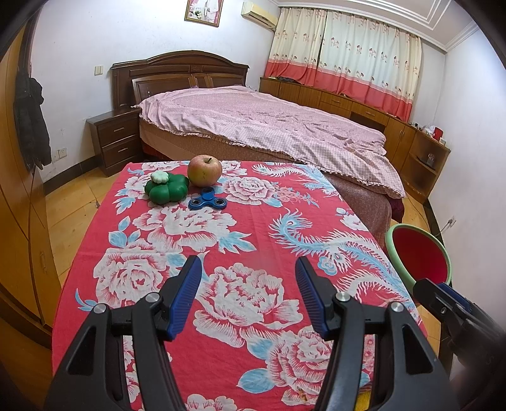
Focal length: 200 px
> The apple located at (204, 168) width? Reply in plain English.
Measured across, the apple located at (204, 168) comes to 7.1 centimetres.
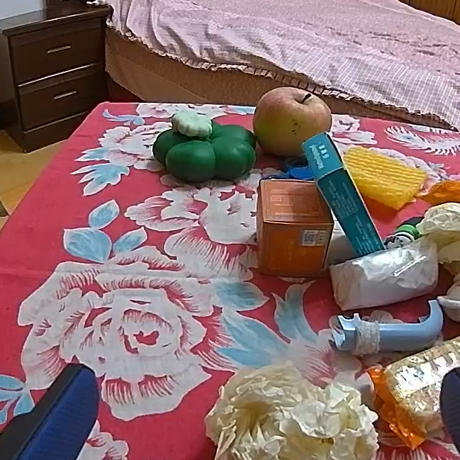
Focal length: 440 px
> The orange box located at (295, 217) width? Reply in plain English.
Measured across, the orange box located at (295, 217) comes to 4.6 centimetres.
